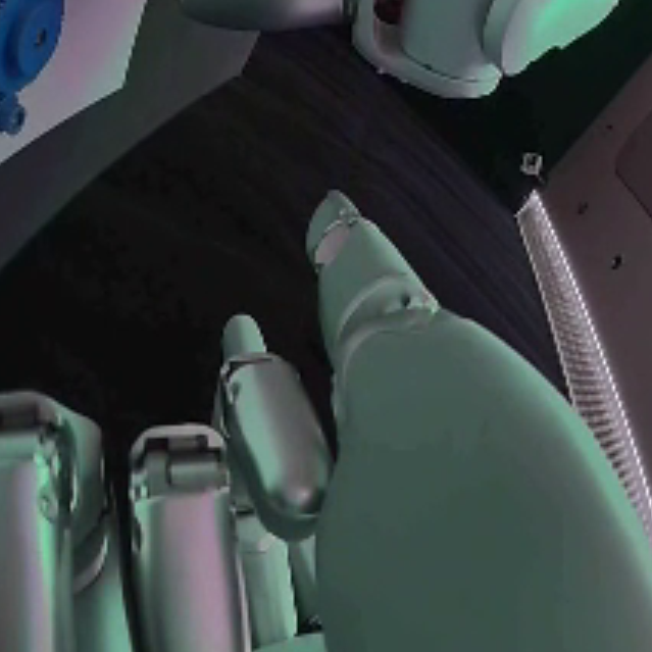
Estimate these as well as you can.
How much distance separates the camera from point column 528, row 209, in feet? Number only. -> 8.7
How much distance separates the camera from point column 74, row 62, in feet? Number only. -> 0.8
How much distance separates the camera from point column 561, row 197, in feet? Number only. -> 7.8
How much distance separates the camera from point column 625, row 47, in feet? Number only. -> 6.9
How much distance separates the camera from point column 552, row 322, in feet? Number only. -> 6.6
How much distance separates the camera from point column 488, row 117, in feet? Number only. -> 8.3
